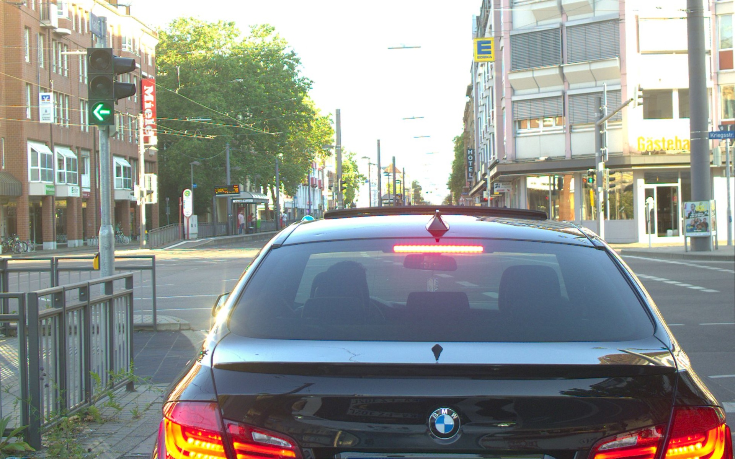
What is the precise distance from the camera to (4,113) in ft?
229

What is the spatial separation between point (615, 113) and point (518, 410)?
169 ft

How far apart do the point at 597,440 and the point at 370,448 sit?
59cm

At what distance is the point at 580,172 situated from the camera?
59386mm

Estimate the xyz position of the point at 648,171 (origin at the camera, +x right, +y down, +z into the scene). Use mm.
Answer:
(12230, -2272, 56614)

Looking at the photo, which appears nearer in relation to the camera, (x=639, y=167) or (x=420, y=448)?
(x=420, y=448)

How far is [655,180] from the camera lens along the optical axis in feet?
186

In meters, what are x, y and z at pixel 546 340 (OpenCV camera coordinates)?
(0.48, 0.31, 3.47)

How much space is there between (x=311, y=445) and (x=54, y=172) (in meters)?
75.8

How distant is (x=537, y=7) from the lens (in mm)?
60265

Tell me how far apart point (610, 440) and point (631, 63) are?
178ft

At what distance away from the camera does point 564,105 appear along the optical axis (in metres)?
59.0

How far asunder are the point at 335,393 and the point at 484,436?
0.40 metres

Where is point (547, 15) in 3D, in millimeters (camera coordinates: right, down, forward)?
(8283, -9480, 59613)

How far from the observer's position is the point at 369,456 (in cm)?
330

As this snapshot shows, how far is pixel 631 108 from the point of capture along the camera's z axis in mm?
49885

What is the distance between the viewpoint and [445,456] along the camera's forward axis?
3270mm

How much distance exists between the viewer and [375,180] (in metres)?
76.1

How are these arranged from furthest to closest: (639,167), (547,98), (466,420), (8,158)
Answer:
(8,158), (547,98), (639,167), (466,420)

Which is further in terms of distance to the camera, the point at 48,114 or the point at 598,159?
the point at 48,114

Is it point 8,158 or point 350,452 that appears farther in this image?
point 8,158

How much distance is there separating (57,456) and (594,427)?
16.9 feet

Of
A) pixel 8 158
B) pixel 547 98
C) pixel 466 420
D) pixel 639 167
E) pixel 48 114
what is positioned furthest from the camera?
pixel 48 114
